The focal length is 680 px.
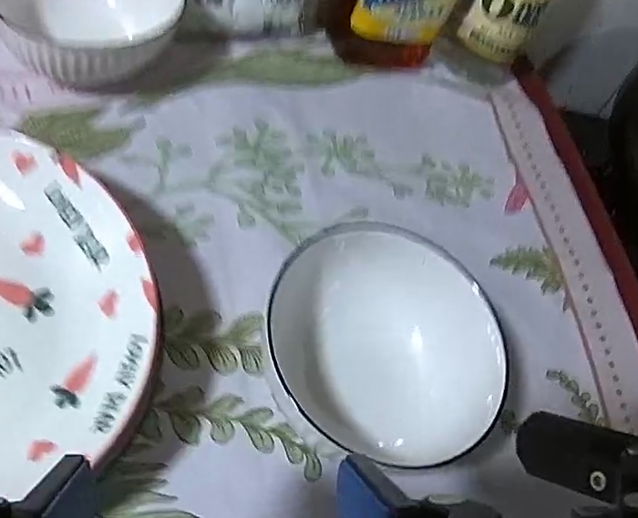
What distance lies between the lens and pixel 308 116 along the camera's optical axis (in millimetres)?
442

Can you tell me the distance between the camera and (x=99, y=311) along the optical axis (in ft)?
0.948

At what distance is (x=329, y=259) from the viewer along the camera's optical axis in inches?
13.50

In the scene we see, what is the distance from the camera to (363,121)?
1.500 ft

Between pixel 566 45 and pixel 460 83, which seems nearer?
pixel 460 83

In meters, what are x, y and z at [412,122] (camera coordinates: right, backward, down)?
(0.067, -0.475, -0.097)

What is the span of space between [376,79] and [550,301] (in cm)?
19.9

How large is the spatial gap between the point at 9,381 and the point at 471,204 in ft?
1.019

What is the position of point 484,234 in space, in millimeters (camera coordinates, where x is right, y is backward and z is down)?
(109, -438, -17)

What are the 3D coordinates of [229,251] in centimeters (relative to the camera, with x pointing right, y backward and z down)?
(-4.8, -36.4, -0.4)

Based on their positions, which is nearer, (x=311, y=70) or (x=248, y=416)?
(x=248, y=416)

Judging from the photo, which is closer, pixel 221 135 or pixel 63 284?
pixel 63 284

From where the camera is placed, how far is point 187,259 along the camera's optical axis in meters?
0.353

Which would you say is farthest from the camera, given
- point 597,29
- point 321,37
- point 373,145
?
point 597,29

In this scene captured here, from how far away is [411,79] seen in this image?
0.501m

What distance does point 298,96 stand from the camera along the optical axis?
450 mm

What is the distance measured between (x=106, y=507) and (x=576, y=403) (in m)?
0.278

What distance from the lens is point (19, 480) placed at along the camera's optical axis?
235 millimetres

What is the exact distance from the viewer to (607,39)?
0.592m

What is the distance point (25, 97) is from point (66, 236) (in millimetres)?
131

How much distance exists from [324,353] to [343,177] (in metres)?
0.132

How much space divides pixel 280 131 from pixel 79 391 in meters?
0.221

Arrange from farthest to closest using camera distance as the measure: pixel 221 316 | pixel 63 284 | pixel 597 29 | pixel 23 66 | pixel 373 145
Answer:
pixel 597 29 > pixel 373 145 > pixel 23 66 > pixel 221 316 > pixel 63 284
